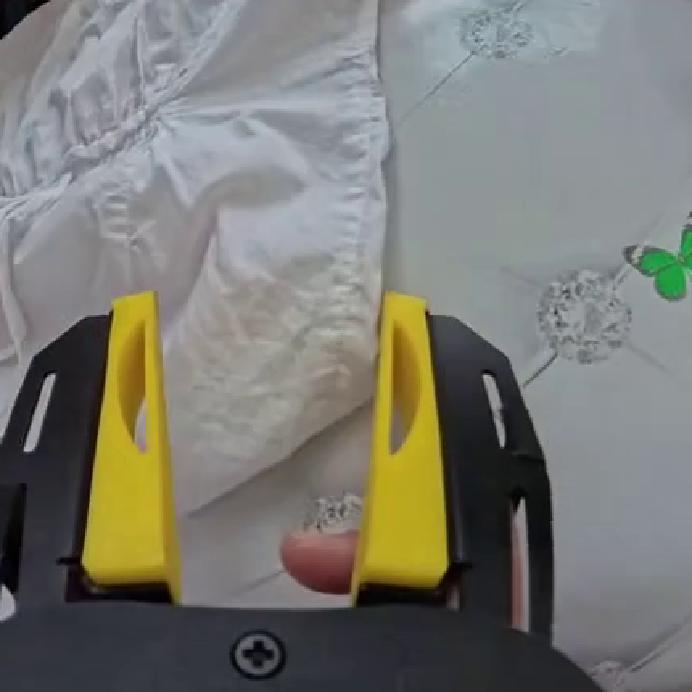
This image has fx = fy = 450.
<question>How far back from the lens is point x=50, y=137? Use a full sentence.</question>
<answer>Point x=50, y=137 has a depth from the camera of 0.348 m.</answer>
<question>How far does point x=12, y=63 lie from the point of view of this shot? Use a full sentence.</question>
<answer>The range from the camera to point x=12, y=63 is 0.428 m.</answer>
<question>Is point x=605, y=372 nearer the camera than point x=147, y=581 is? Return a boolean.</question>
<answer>false</answer>
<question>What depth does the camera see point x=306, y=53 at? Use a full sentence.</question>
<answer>Measured from the camera, point x=306, y=53 is 0.252 m away.</answer>
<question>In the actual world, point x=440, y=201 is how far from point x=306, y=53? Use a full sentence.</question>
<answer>The 3D distance between point x=440, y=201 and point x=306, y=53 comes to 0.138 m.</answer>
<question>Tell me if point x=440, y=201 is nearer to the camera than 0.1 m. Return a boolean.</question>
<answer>false</answer>
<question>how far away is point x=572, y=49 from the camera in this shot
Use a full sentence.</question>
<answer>From where the picture was taken, point x=572, y=49 is about 0.198 m away.</answer>
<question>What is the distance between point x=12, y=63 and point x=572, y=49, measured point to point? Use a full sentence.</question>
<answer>The straight-line distance between point x=12, y=63 and point x=572, y=49 is 0.667 m.</answer>
